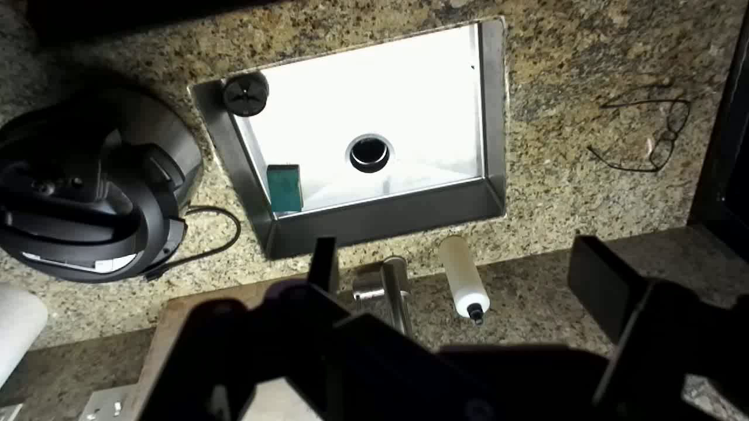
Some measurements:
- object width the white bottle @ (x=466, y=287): 61 mm
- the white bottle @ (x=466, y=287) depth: 825 mm
